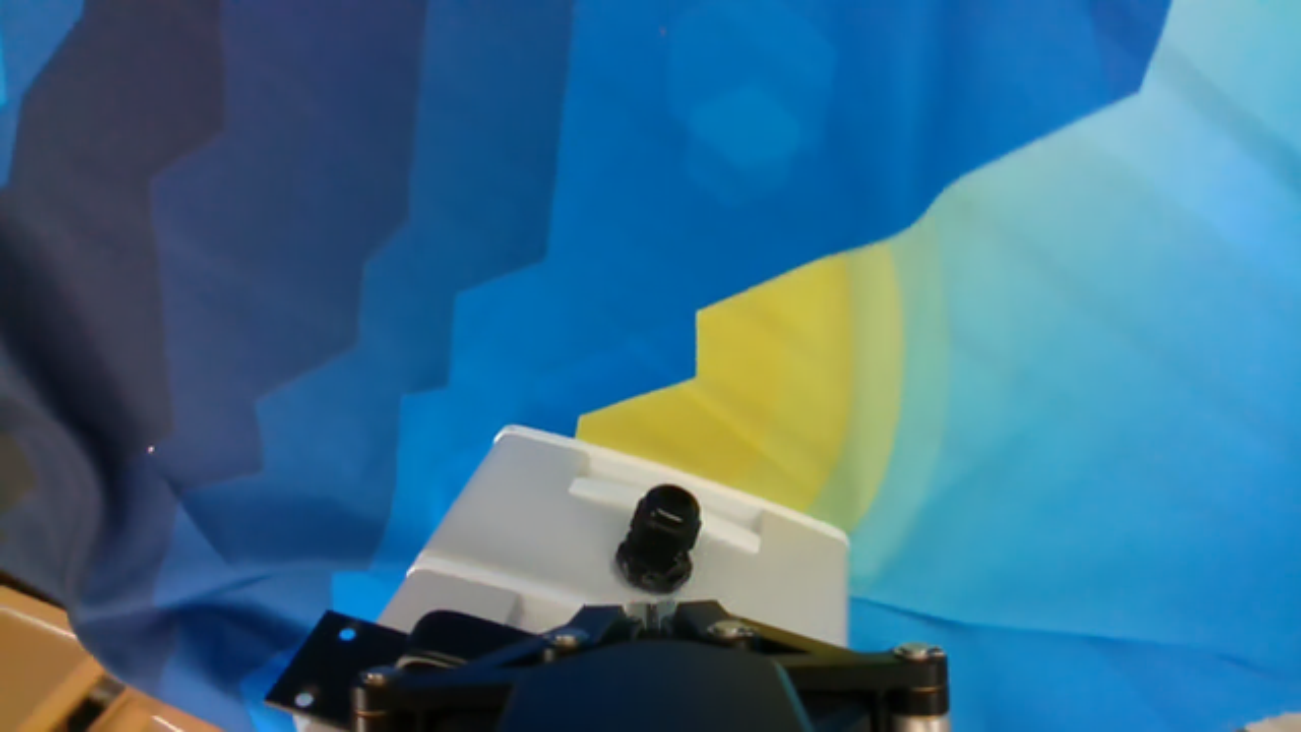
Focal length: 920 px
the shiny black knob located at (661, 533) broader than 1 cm yep
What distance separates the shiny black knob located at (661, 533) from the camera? 348 mm
